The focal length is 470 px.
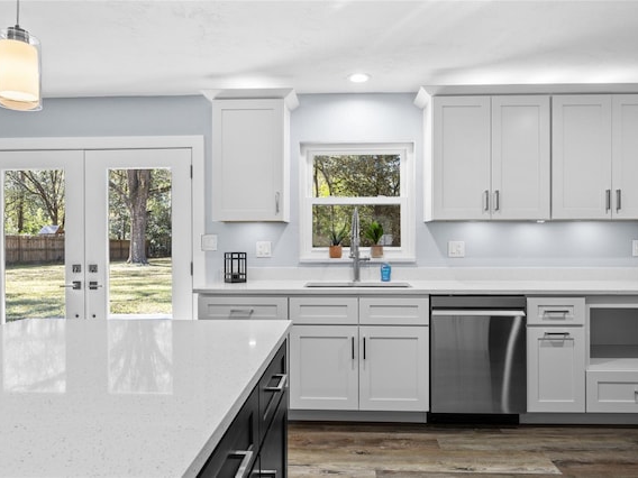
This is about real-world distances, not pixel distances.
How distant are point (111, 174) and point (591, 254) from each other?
3.77 meters

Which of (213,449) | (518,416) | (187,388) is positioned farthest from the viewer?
(518,416)

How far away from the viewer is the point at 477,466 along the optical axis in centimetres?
247

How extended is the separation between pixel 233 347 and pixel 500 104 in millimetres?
2683

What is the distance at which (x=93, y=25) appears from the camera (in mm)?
2537

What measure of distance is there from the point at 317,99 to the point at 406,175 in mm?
917

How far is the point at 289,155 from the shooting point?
357 cm

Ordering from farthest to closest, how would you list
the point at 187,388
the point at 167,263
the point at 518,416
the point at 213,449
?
the point at 167,263 → the point at 518,416 → the point at 187,388 → the point at 213,449

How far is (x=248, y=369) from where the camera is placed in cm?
116

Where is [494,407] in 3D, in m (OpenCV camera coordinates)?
(1.11, 1.06, 2.90)

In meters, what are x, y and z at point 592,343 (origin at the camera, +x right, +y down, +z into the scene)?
(2.06, 0.79, 3.45)

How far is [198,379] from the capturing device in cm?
106

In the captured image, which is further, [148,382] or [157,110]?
[157,110]

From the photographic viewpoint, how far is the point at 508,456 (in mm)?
2581

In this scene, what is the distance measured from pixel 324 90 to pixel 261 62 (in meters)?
0.66

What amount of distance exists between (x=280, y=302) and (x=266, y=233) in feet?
2.52

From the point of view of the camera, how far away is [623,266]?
11.4ft

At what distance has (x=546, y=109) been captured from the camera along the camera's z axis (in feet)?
10.5

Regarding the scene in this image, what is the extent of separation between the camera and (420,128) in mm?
3589

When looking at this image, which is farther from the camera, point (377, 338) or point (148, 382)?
point (377, 338)

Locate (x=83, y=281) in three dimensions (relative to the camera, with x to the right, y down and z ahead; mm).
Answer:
(-1845, 331, 3694)

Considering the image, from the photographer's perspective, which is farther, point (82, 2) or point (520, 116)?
point (520, 116)

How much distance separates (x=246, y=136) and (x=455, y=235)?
5.67 feet
